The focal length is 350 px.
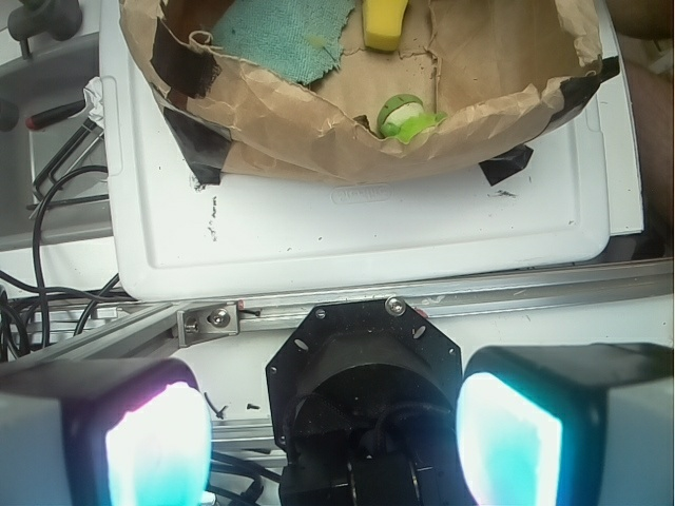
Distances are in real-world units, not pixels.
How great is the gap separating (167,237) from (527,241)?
284mm

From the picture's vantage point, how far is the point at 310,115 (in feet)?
0.47

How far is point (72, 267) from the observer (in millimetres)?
296

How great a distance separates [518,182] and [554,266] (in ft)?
0.24

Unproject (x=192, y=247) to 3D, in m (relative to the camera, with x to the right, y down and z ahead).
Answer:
(-0.101, -0.008, 0.274)

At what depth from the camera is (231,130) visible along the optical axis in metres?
0.17

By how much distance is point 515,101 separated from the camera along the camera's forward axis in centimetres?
14.4

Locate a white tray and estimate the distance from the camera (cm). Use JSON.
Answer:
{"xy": [348, 226], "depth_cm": 26.9}

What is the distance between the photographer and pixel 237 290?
27.3 cm

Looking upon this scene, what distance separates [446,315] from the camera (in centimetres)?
27.3

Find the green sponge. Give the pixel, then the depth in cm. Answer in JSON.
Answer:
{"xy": [286, 32], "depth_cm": 25.7}

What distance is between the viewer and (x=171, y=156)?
0.27 metres

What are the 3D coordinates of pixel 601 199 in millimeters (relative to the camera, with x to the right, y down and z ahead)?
(226, -46, 263)

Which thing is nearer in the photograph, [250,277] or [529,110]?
[529,110]

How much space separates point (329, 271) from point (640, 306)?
271 mm

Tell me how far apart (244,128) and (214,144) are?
1.88 inches

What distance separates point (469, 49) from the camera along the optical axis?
264 mm

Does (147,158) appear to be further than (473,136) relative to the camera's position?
Yes
